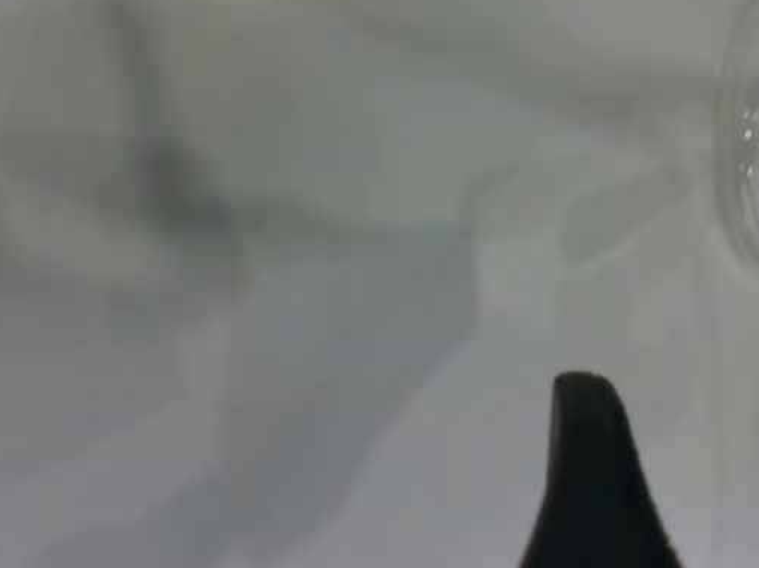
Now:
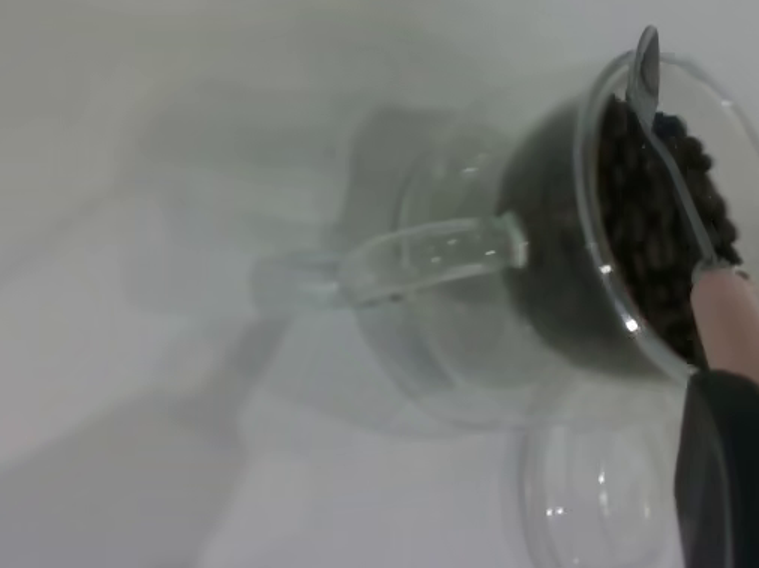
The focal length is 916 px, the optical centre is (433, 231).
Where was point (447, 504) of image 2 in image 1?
[684, 1]
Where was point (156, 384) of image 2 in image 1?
out of view
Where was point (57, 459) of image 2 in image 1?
out of view
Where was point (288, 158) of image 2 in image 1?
out of view
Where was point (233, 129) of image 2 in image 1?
out of view
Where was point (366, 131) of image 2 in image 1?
out of view
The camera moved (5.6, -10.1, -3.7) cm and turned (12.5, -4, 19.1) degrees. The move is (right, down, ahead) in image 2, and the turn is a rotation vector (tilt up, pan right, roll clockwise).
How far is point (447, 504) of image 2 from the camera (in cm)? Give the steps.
Same point in image 1: (684, 1)
Lens distortion: small
With the camera's turn undone = (684, 1) rotated by (-12.5, 4, -19.1) degrees = (686, 122)
Disparity in y = 122 − 504 = -382 px
Pixels from centre = 122 − 231 = -109 px
Depth = (focal length × move down − pixels from centre × move ahead) ÷ disparity = (916 × (-10.1) − (-109) × (-3.7)) ÷ (-382) = (-9251.6 − 403.3) ÷ (-382) = -9654.9 ÷ (-382) = 25.3 cm
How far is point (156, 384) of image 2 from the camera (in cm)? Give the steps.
Same point in image 1: out of view, so can't triangulate
Depth ≈ 21.2 cm
